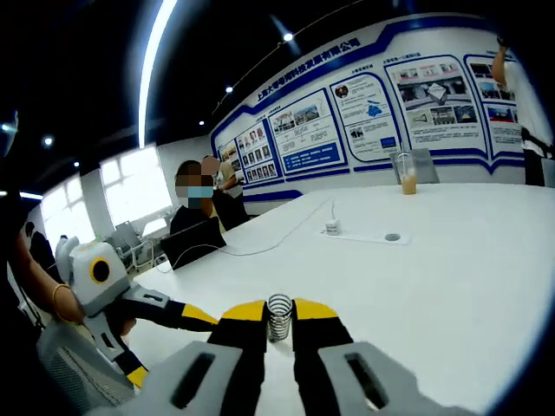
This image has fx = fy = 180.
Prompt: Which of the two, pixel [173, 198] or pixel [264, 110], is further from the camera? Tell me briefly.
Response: That would be pixel [173, 198].

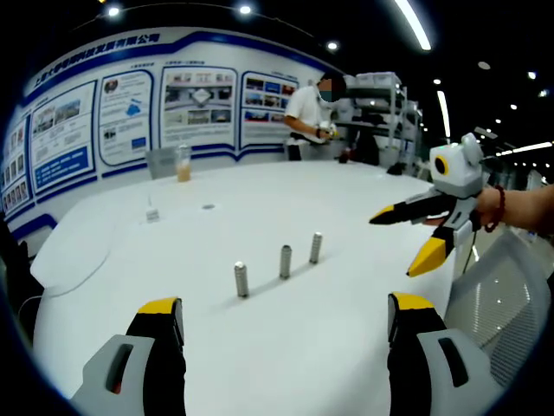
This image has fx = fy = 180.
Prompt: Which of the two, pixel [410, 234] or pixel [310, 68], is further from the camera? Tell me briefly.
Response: That would be pixel [310, 68].

